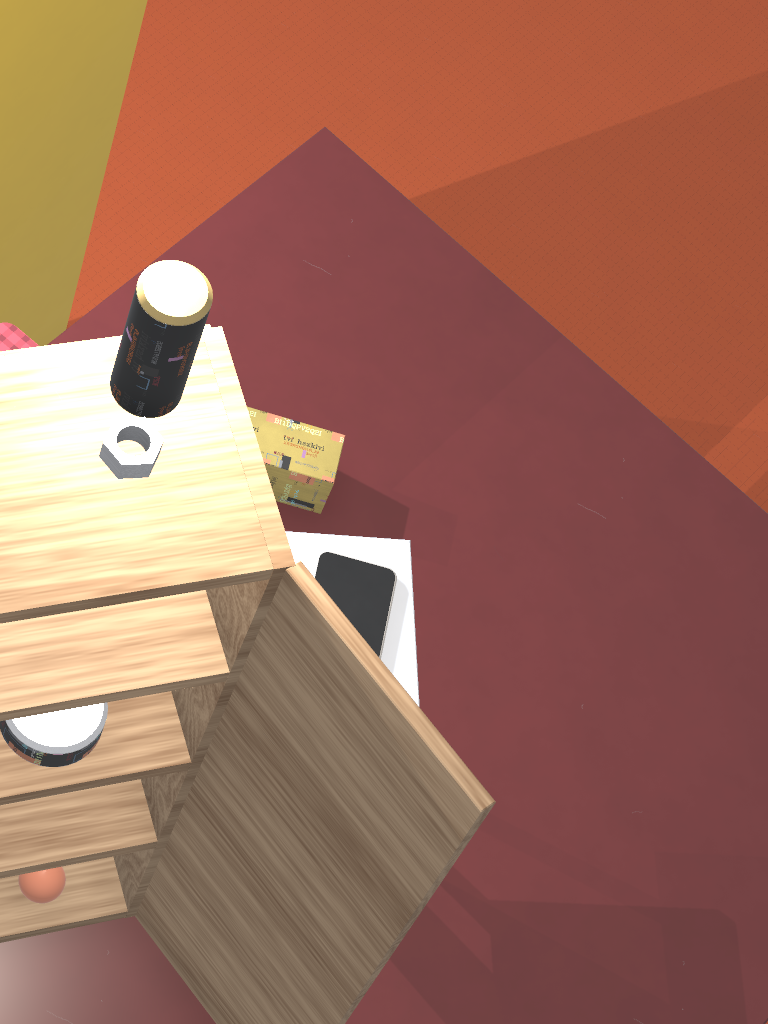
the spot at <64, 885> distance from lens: 2.52 m
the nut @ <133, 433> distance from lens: 1.98 m
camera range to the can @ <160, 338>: 1.90 m
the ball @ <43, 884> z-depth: 2.50 m
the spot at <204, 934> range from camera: 2.45 m
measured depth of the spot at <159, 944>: 2.55 m
